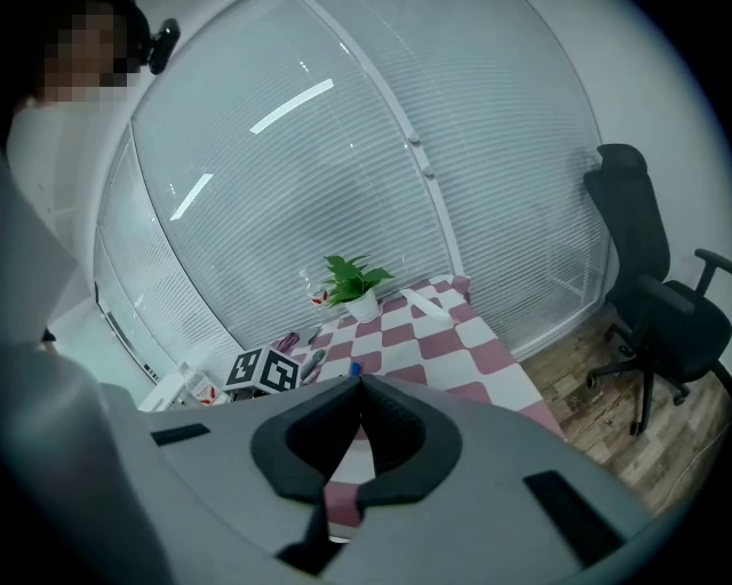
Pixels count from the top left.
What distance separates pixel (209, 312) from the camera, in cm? 72.7 cm
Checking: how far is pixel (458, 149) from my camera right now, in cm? 42.7 cm
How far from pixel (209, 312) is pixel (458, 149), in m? 1.294 m
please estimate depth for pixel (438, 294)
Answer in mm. 491 mm
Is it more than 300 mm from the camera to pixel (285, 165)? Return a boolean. true
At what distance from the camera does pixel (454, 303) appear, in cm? 42.3 cm
